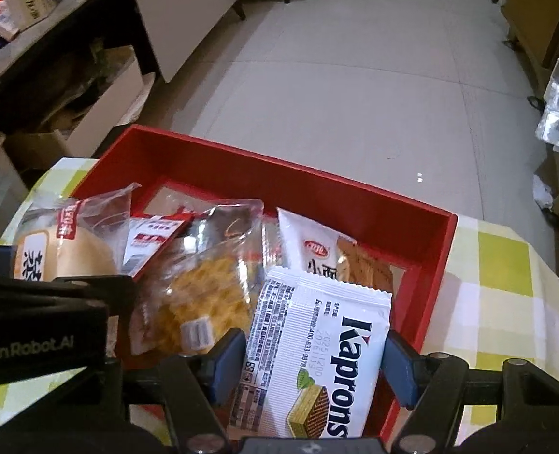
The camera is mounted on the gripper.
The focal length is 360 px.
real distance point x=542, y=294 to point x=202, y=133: 28.8 inches.
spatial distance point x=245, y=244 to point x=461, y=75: 36.5 inches.
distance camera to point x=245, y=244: 8.2 inches.
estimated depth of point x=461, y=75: 33.1 inches.
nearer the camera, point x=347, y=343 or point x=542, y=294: Point x=347, y=343.
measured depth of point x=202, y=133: 31.1 inches.
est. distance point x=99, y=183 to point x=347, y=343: 10.0 inches.
